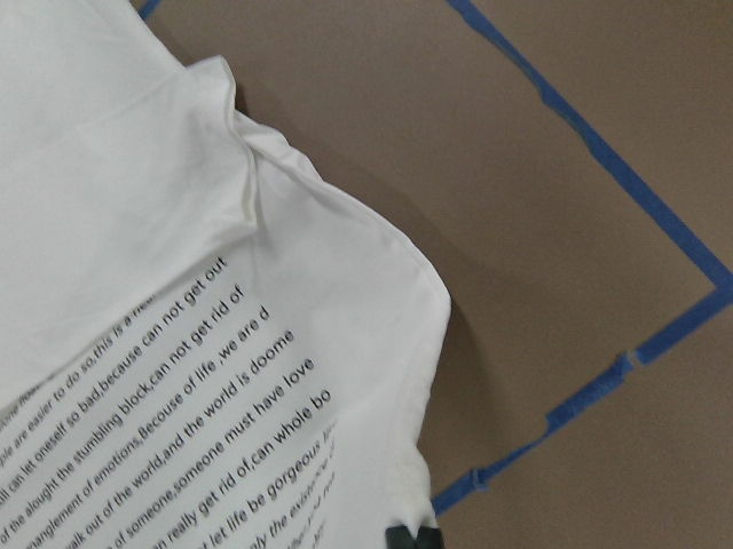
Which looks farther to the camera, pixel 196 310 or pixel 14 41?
pixel 14 41

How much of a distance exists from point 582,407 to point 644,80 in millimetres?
185

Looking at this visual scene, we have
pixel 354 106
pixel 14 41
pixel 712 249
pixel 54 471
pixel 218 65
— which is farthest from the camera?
pixel 14 41

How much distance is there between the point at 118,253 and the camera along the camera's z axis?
0.392 meters

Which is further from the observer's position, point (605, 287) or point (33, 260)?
point (33, 260)

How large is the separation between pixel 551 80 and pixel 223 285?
244 mm

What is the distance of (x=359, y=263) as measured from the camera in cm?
33.3

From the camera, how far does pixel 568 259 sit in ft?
0.987

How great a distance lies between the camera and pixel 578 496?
0.968 ft

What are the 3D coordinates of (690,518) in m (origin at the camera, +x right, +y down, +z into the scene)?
(0.170, 0.130, 0.278)

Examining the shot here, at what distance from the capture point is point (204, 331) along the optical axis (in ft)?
1.201

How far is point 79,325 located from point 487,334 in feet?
0.993

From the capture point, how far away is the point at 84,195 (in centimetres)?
40.1

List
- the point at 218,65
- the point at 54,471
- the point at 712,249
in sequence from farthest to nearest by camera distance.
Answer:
the point at 54,471, the point at 218,65, the point at 712,249

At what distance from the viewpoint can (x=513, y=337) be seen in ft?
1.012

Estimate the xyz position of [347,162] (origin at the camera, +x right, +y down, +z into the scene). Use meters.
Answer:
(-0.013, -0.071, 0.342)

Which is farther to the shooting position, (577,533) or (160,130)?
(160,130)

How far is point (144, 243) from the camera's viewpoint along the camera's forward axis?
1.265 feet

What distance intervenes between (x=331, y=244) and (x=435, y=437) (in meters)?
0.136

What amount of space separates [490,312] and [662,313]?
91mm

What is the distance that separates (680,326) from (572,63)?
15.8cm

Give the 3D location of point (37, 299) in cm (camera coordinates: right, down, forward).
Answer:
(-25.9, 2.1, 41.5)

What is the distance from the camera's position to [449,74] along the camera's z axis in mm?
324
